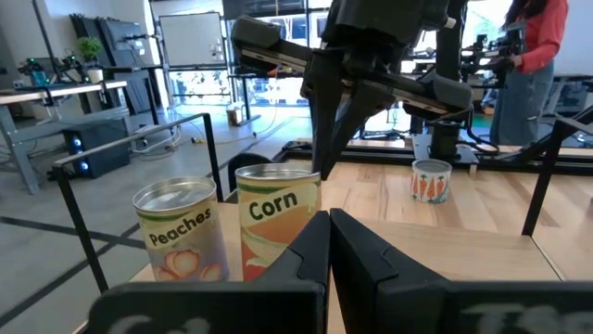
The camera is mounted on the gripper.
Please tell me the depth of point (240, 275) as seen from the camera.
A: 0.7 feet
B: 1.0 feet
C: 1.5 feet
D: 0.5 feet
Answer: B: 1.0 feet
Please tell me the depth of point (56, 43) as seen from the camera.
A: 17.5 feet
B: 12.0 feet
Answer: B: 12.0 feet
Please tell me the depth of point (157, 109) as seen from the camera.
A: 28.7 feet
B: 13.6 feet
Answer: B: 13.6 feet
